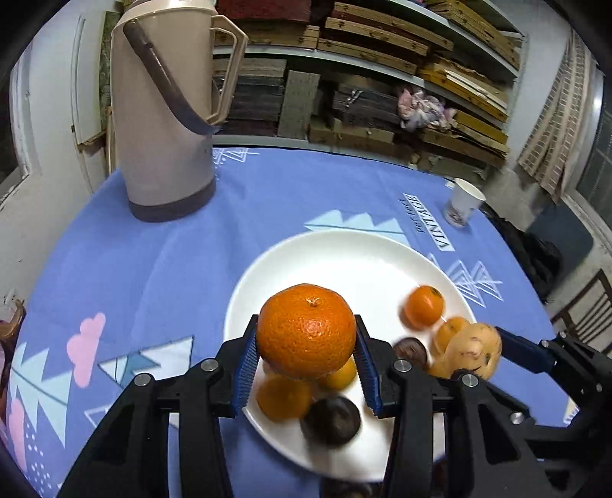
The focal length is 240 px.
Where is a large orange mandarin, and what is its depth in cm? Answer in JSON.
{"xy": [306, 330], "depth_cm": 9.2}
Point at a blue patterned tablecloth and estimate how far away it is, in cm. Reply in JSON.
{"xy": [153, 268], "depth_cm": 24.0}
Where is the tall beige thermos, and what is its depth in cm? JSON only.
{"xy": [165, 115], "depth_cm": 19.9}
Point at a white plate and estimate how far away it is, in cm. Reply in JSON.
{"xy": [344, 261], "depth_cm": 27.4}
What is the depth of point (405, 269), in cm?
27.2
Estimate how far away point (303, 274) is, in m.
0.252
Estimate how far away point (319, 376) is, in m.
0.094
